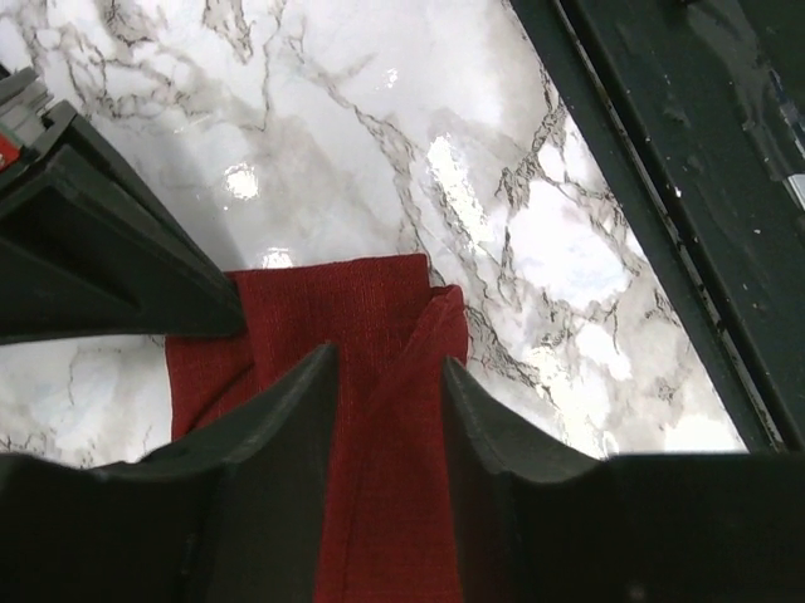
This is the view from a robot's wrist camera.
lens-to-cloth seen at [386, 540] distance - 17.9 cm
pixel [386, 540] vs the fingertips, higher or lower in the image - lower
